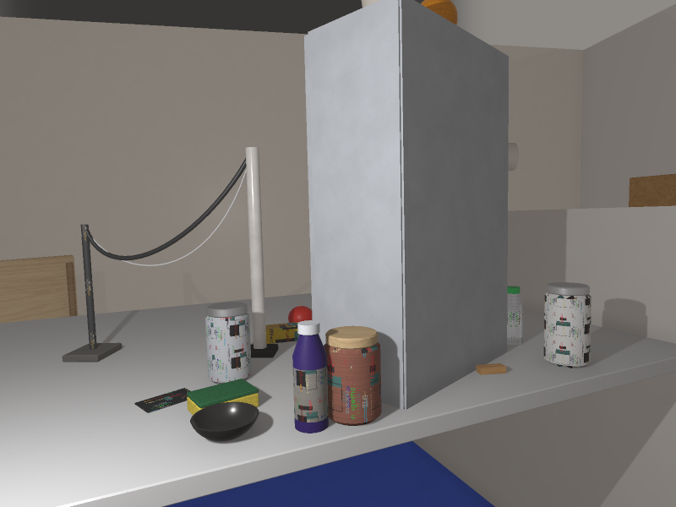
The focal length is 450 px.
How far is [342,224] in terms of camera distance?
0.727 metres

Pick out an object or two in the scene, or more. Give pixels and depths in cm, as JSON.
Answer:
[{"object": "sponge", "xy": [222, 395], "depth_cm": 66.9}, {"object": "jar", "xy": [228, 342], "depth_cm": 77.9}, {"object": "bottle", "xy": [310, 379], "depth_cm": 59.8}]

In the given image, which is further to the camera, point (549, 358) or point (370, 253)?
point (549, 358)

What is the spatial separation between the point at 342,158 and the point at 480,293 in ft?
1.187

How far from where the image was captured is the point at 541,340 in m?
1.017

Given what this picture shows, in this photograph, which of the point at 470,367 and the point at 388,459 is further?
the point at 388,459

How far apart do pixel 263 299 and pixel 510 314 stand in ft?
1.760

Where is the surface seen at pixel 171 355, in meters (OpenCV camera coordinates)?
(-0.358, 0.220, 0.970)

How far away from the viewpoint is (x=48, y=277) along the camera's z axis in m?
1.777

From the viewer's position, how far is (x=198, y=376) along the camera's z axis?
834 mm

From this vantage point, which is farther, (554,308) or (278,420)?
(554,308)

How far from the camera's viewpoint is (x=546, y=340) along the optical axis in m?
0.858

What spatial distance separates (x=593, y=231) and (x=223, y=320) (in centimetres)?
92.3

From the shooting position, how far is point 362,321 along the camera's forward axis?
0.712 meters

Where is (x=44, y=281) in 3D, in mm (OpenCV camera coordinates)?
(-1153, 111, 1764)

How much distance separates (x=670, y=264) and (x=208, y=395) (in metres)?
0.973

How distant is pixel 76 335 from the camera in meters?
1.157

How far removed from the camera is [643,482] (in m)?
1.045
